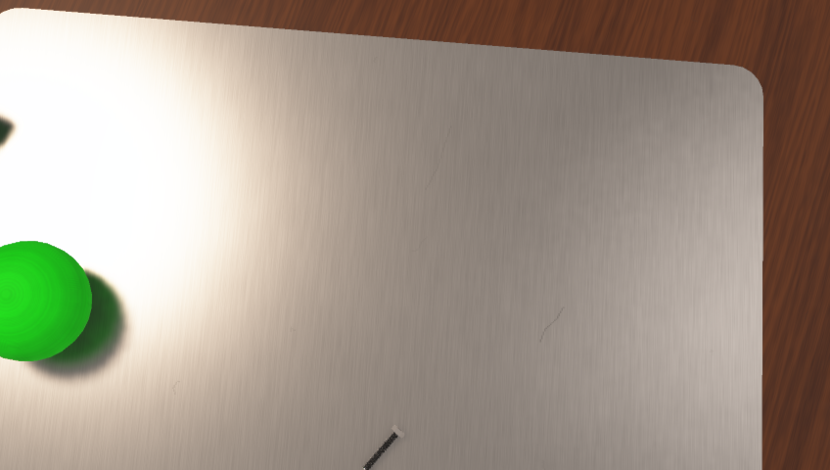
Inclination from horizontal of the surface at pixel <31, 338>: 49 degrees
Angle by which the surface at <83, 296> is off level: 79 degrees
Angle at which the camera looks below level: 80 degrees
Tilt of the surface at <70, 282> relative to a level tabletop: 62 degrees
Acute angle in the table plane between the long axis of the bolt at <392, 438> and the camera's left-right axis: 48 degrees
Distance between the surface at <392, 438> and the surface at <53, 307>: 17.1cm
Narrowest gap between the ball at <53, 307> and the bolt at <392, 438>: 14.9cm
